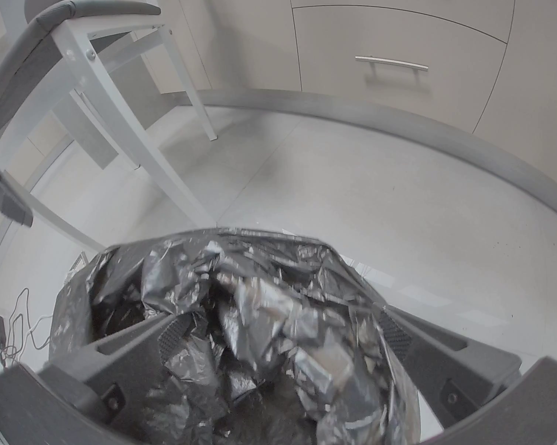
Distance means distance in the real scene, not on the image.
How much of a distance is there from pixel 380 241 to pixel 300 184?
21.6 centimetres

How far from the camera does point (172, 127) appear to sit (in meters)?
0.736

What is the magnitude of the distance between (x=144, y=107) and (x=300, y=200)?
94.8cm

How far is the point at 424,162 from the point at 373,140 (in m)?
0.151

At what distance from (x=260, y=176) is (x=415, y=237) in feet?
1.234

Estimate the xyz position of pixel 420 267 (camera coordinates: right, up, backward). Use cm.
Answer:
(25.8, -8.5, -29.5)

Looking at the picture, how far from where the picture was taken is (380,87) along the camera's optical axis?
0.350 m

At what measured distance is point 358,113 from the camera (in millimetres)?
486

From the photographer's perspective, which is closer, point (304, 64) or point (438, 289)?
point (438, 289)

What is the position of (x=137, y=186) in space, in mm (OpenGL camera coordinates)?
(-483, 117, -555)

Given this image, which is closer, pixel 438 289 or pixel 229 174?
pixel 438 289

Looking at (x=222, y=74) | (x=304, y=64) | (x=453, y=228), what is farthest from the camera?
(x=222, y=74)

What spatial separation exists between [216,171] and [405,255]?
0.497 m

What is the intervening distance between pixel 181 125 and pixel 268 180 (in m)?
0.574

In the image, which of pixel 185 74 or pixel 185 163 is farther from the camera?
pixel 185 163

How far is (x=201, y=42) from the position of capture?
441 mm

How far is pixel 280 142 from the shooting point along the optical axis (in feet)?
1.743

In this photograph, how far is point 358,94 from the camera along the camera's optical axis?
1.292 feet

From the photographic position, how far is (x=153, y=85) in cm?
71.7

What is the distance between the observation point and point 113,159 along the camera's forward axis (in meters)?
0.711

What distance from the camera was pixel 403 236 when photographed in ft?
1.085

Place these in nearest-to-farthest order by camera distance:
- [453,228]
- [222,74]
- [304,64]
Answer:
[453,228], [304,64], [222,74]

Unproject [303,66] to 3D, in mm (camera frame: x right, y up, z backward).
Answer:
(66, 399, -400)
